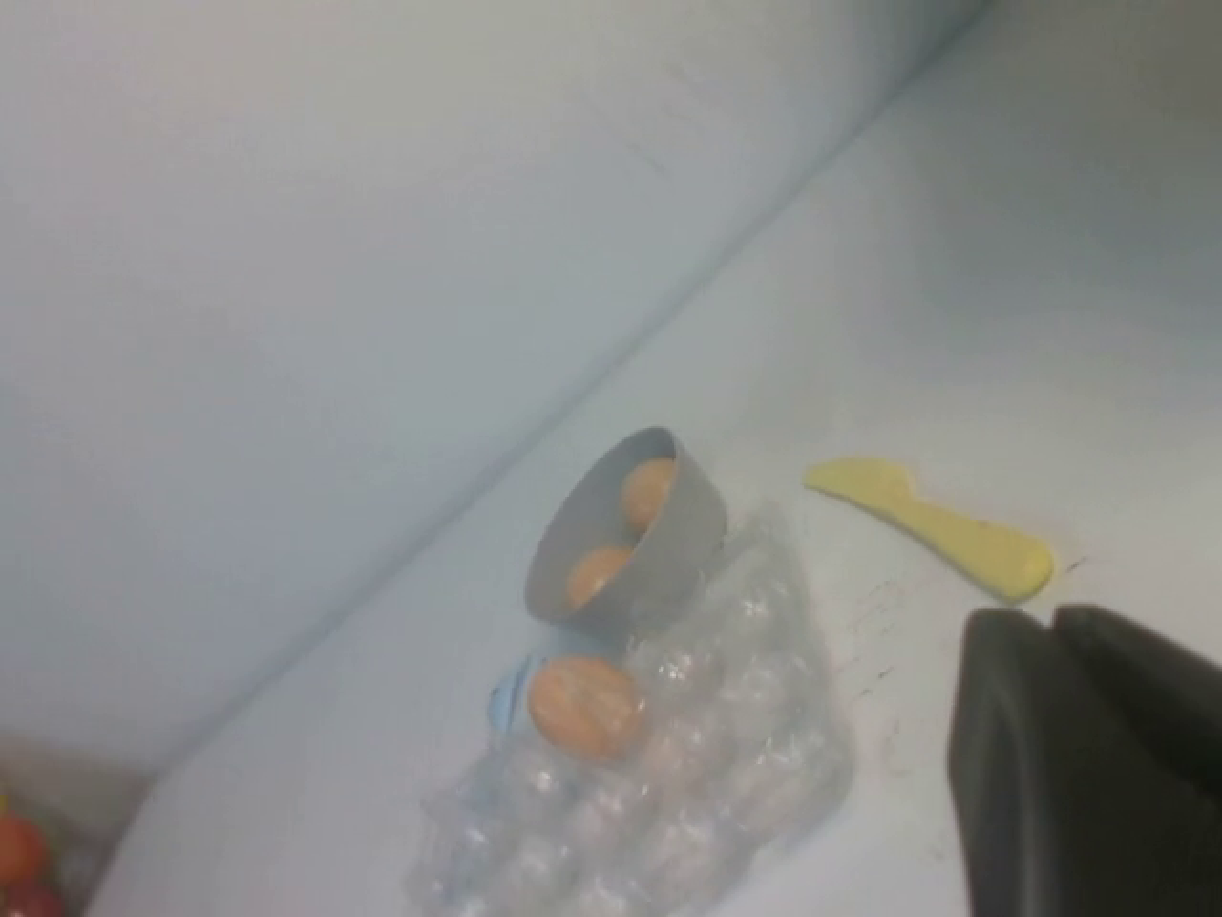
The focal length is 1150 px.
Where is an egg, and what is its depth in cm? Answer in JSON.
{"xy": [587, 705], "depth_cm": 53.0}
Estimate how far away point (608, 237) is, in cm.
78.2
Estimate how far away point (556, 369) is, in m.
0.850
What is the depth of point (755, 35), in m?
0.696
